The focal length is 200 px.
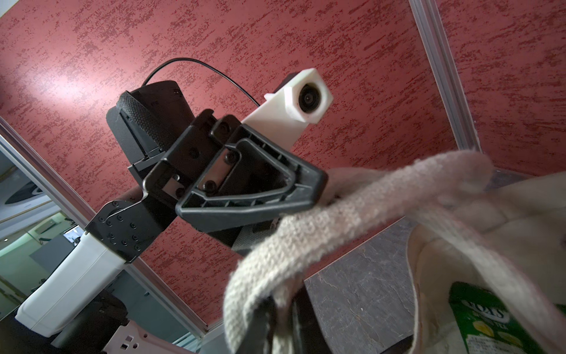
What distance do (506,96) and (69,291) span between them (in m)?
0.82

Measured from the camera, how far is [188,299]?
663 mm

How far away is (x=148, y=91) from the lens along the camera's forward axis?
0.557 feet

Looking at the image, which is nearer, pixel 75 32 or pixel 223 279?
pixel 75 32

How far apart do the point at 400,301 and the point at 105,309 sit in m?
0.55

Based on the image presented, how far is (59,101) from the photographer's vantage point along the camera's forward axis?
48.2 centimetres

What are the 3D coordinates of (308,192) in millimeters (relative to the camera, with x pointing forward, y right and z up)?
(77, 11, -8)

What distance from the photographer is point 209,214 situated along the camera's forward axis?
97mm

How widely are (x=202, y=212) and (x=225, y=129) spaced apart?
0.06 metres

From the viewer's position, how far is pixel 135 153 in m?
0.19

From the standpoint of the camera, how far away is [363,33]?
50.2cm

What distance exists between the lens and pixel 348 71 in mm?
522

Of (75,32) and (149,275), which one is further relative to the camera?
(149,275)

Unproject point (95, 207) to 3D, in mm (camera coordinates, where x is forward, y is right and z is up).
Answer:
(557, -516, -93)

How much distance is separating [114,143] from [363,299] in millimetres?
723

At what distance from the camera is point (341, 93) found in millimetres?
534

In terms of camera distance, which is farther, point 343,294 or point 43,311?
point 343,294
